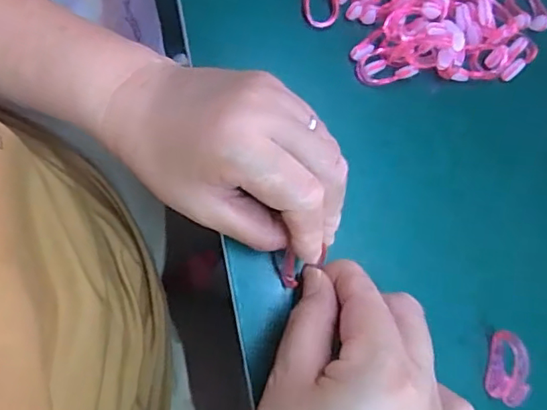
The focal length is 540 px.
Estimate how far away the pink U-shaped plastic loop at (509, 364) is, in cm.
28.1
